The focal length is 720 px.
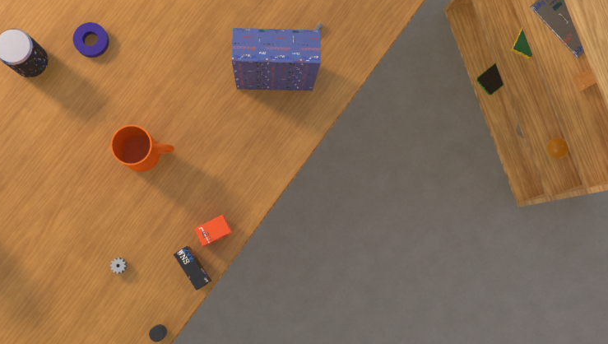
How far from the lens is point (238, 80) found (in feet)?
4.75

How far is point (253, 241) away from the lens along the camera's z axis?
7.757 feet

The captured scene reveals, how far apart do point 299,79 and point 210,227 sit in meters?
0.35

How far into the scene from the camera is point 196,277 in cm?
140.7

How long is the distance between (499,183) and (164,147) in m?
1.39

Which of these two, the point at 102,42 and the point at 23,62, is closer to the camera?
the point at 23,62

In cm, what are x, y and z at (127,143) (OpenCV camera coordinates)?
(-36.8, -5.9, 149.8)

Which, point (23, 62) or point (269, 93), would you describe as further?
point (269, 93)

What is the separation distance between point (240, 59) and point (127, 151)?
1.160 feet

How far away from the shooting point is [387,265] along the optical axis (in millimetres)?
2379

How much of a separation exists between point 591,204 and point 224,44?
1.51m

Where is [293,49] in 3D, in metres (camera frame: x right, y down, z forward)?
(-0.020, -0.224, 1.315)

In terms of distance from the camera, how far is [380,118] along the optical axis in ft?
7.99

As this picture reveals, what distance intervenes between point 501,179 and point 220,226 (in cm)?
130.8

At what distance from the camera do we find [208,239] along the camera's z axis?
1426mm

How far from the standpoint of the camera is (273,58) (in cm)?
131.1

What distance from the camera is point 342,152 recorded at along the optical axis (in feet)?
7.92

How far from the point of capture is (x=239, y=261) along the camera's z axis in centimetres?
235.4

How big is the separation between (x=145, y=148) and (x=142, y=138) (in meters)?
0.02

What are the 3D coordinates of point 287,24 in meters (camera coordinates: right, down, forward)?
(-0.036, -0.319, 1.549)
